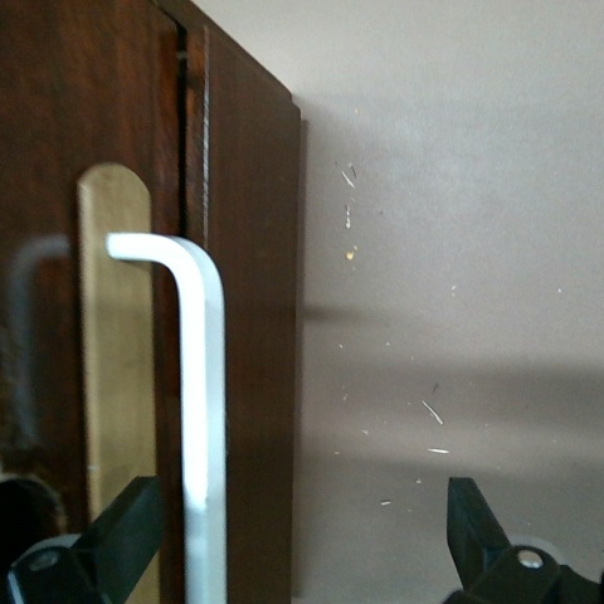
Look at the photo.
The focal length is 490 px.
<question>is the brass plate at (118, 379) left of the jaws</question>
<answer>Yes.</answer>
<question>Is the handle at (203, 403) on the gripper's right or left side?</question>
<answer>Left.</answer>
